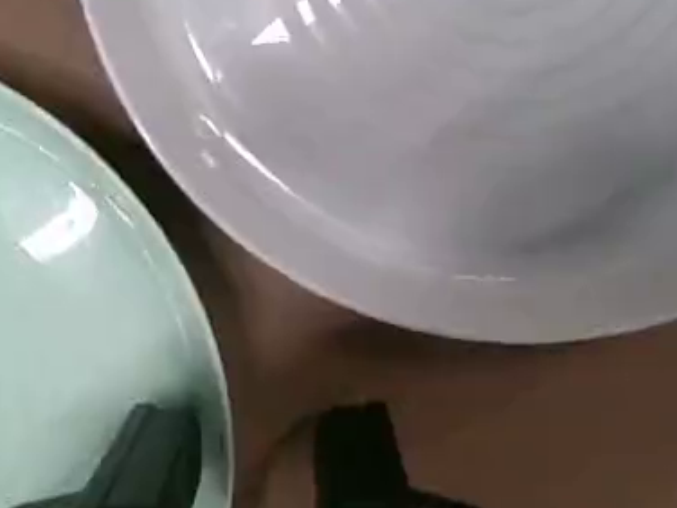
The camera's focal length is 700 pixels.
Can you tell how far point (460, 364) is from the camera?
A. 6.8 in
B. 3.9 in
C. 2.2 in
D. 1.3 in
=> A. 6.8 in
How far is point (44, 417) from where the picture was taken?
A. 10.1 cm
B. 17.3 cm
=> B. 17.3 cm
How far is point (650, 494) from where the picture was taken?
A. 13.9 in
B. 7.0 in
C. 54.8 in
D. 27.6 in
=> B. 7.0 in
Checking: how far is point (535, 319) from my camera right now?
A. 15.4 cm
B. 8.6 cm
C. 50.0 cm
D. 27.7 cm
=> A. 15.4 cm
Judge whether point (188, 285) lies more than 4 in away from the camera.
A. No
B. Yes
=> B. Yes
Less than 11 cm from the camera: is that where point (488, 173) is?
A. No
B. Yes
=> A. No
